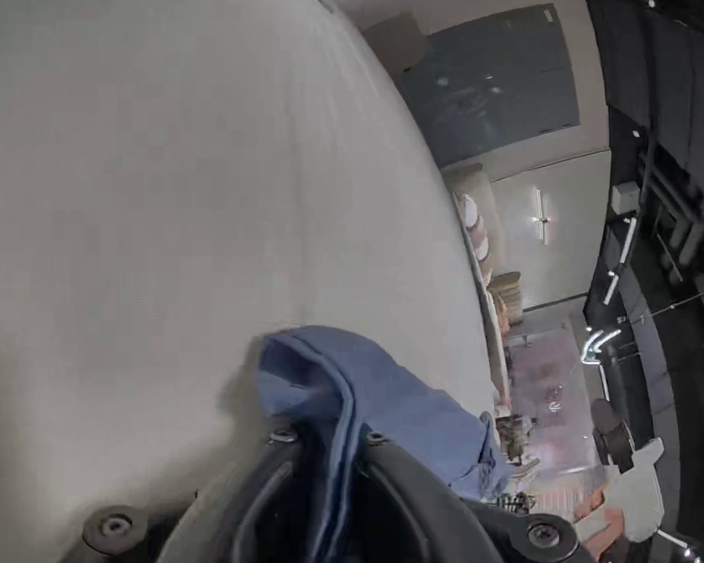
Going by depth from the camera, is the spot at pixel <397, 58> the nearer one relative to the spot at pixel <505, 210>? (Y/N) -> Y
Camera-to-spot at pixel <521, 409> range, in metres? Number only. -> 5.95
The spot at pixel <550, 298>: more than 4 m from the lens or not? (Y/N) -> Y
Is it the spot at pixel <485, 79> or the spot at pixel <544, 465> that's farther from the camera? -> spot at pixel <544, 465>
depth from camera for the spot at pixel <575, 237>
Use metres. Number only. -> 3.59
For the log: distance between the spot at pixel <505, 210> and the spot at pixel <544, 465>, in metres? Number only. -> 6.06
